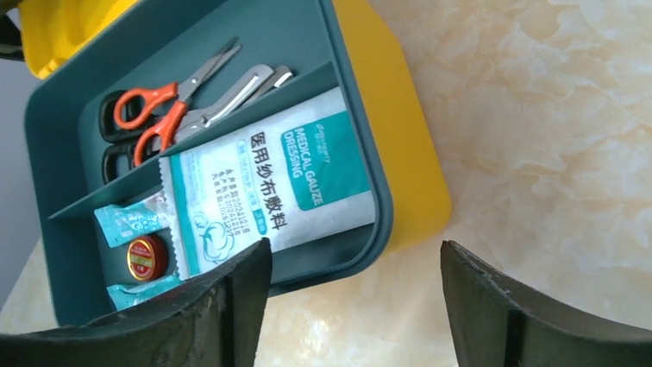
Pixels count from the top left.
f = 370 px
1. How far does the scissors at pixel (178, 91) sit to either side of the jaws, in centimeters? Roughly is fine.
left: 11 centimeters
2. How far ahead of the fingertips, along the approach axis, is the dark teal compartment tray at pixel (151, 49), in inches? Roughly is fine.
~5 inches
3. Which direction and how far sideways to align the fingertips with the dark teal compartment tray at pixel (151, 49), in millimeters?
left: 129 millimeters
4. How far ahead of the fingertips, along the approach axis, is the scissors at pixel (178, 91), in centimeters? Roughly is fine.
~11 centimeters
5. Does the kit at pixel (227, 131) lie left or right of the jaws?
left
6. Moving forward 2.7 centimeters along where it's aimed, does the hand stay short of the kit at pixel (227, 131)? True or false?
true
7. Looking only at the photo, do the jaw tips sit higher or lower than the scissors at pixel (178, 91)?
lower
